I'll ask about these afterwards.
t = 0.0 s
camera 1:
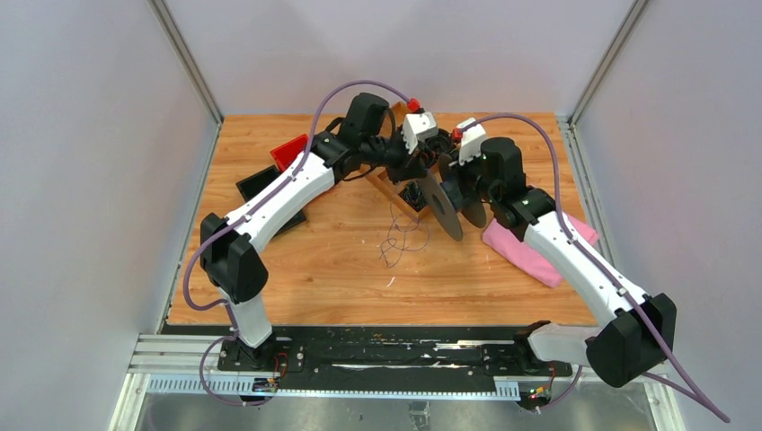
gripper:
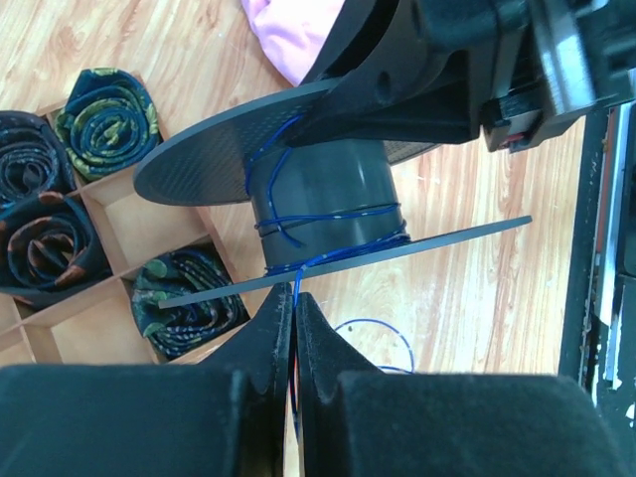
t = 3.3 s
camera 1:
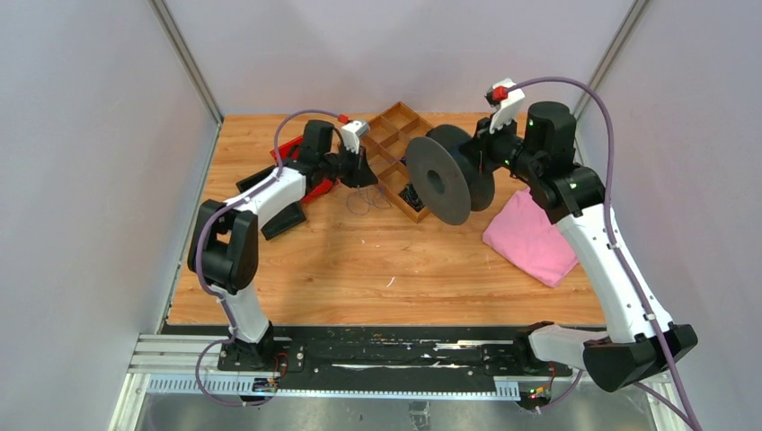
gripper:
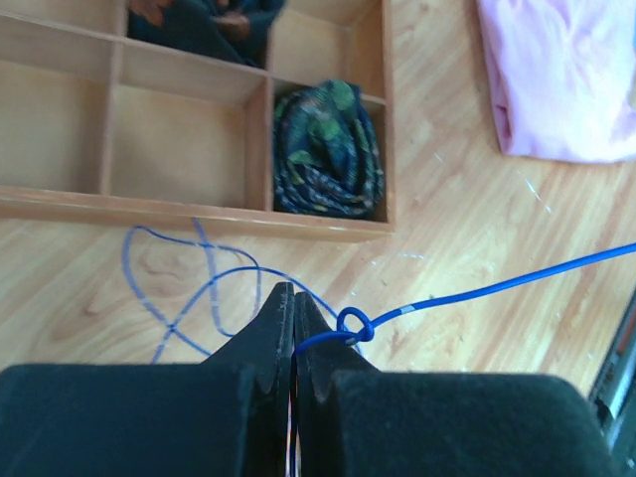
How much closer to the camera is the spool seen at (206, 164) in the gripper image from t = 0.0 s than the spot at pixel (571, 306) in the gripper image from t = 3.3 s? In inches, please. 9.0 inches
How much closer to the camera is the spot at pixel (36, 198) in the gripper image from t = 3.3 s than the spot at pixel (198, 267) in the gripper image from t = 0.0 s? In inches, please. 6.4 inches
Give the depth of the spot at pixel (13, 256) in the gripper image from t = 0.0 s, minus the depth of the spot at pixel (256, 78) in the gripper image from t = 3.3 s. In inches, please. 2.9 inches
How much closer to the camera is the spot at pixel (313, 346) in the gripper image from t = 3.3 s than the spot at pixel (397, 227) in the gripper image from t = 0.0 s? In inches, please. 4.9 inches
